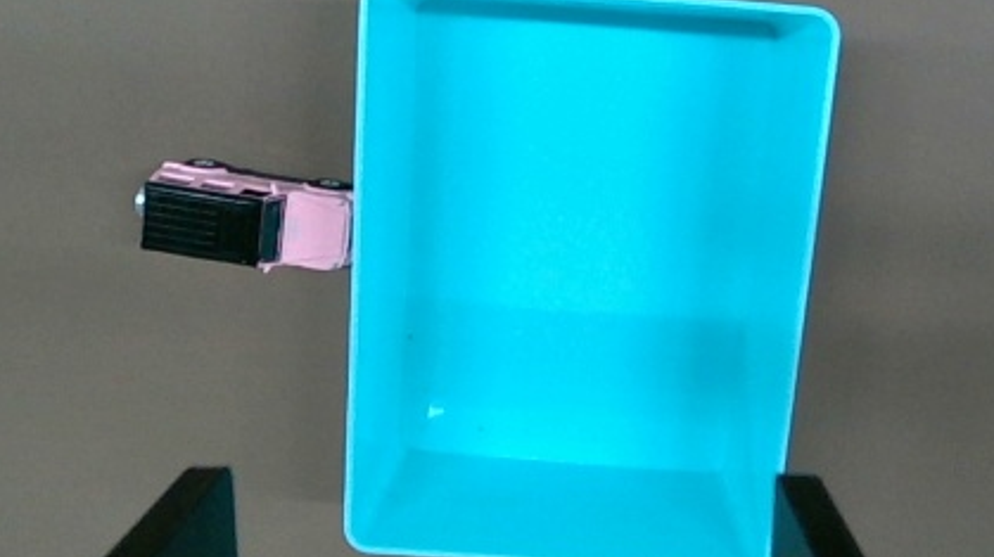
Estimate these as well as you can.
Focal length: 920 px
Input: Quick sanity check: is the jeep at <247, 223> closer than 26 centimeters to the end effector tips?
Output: No.
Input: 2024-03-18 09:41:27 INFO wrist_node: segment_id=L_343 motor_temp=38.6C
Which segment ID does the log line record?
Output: Segment ID L_343
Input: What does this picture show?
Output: A pink and black toy vehicle sits on a grey surface beside an open, bright blue plastic bin, with the dark tips of a gripper at the bottom edge.
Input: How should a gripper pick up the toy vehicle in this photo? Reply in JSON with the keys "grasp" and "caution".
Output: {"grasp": "Close the jaws gently on the two long sides of the body and lift straight up", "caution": "Avoid bumping the container right next to it, and don't grip by the wheels, as it may roll"}
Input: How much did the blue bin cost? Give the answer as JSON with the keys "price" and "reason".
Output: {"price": null, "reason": "The price can't be told from the photo, as no price tag is visible"}
